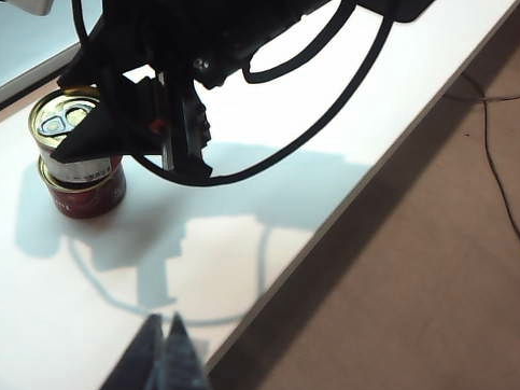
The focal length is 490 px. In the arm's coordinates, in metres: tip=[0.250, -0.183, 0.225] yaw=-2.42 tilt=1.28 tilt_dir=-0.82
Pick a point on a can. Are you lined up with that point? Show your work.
Can: pixel (89, 200)
Spot straight below the gripper: below the image
Error right in the image ~ -0.083 m
Error up in the image ~ 0.153 m
Image right, in the arm's axes = (cos(yaw), sin(yaw)) = (cos(-2.42), sin(-2.42)) = (-0.751, -0.661)
Image up, in the arm's axes = (-sin(yaw), cos(yaw)) = (0.661, -0.751)
Move = error right * image right + error up * image up = -0.083 * (-0.751, -0.661) + 0.153 * (0.661, -0.751) = (0.163, -0.060) m
Target = tip + move = (0.250, -0.183) + (0.163, -0.060) = (0.413, -0.243) m
Length of the move = sqrt(0.163**2 + (-0.060)**2) = 0.174 m
Lined up (within 0.02 m)? 0.174 >= 0.02, so no
